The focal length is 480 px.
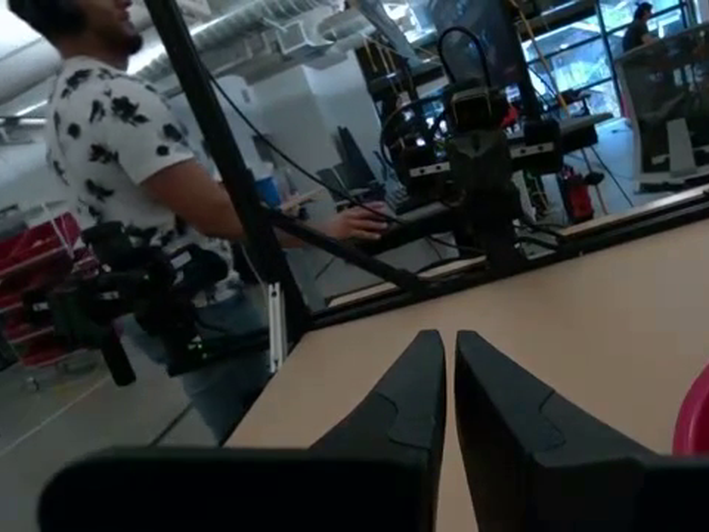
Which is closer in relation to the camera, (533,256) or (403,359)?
(403,359)

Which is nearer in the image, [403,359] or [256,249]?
[403,359]

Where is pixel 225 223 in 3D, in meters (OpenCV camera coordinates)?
(-0.230, -0.076, 0.890)

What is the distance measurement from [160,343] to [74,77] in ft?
1.646

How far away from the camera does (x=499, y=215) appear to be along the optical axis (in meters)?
0.710

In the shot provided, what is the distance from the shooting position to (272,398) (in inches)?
25.25

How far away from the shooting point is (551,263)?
0.724 metres

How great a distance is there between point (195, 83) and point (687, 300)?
72.0 cm

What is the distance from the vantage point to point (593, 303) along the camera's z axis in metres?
0.544

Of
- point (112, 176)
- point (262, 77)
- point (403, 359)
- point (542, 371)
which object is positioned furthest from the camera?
point (262, 77)

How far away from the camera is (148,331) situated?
915mm

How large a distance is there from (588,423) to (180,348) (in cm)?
94.8

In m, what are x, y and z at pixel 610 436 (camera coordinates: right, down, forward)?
(0.033, 0.022, 0.058)

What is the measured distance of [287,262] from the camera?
0.817m

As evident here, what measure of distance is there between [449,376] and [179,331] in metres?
0.908

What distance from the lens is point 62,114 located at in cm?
89.0

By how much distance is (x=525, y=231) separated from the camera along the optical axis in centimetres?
77.2
